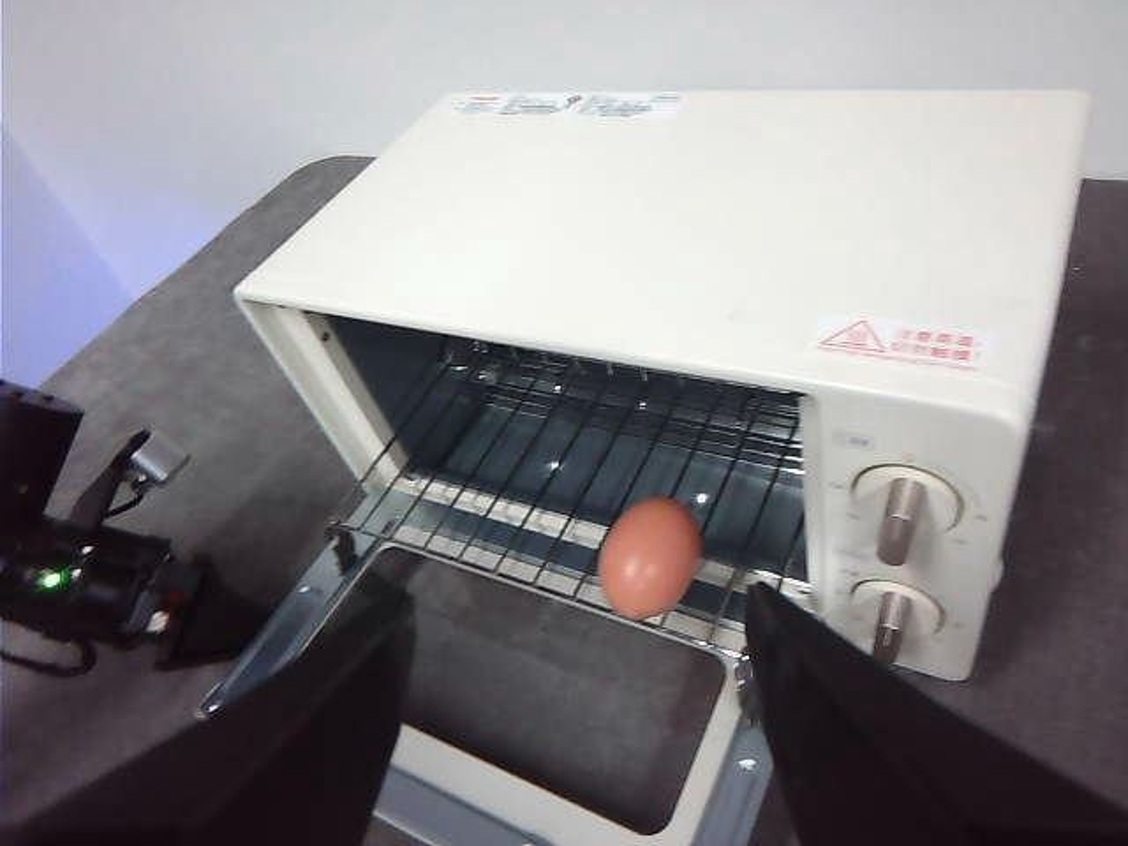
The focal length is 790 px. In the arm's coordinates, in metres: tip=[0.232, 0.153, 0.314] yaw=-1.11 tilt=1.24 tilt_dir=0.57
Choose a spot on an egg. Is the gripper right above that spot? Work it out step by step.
Egg: pixel (653, 547)
Where the gripper would land: below the image
Gap right in the image ~ -0.016 m
Gap up in the image ~ 0.157 m
Image right, in the arm's axes = (cos(yaw), sin(yaw)) = (cos(-1.11), sin(-1.11)) = (0.445, -0.896)
Image up, in the arm's axes = (-sin(yaw), cos(yaw)) = (0.896, 0.445)
Move = gap right * image right + gap up * image up = -0.016 * (0.445, -0.896) + 0.157 * (0.896, 0.445) = (0.134, 0.084) m
New position = tip + move = (0.232, 0.153) + (0.134, 0.084) = (0.366, 0.237) m
Length of the move = sqrt(0.134**2 + 0.084**2) = 0.158 m
Lined up (within 0.02 m)? 0.158 >= 0.02, so no
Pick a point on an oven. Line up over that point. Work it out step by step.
Oven: pixel (765, 309)
Where the gripper would land: below the image
Gap right in the image ~ 0.049 m
Gap up in the image ~ 0.180 m
Image right, in the arm's axes = (cos(yaw), sin(yaw)) = (cos(-1.11), sin(-1.11)) = (0.445, -0.896)
Image up, in the arm's axes = (-sin(yaw), cos(yaw)) = (0.896, 0.445)
Move = gap right * image right + gap up * image up = 0.049 * (0.445, -0.896) + 0.180 * (0.896, 0.445) = (0.183, 0.036) m
New position = tip + move = (0.232, 0.153) + (0.183, 0.036) = (0.415, 0.189) m
Length of the move = sqrt(0.183**2 + 0.036**2) = 0.187 m
Lined up before moving (within 0.02 m)? 0.187 >= 0.02, so no
